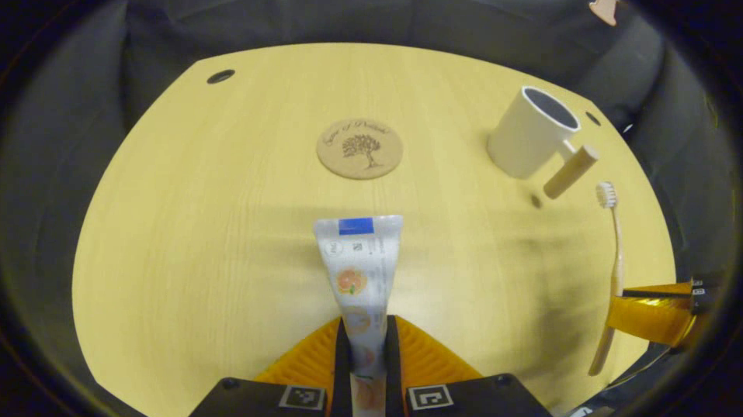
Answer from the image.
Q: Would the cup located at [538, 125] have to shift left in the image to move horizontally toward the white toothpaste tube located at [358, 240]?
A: Yes
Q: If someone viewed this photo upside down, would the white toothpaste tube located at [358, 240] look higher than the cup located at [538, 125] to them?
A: Yes
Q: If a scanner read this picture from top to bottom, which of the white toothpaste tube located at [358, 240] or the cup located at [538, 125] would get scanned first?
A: The cup
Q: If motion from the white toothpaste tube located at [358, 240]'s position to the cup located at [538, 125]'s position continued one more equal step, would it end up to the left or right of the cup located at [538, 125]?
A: Right
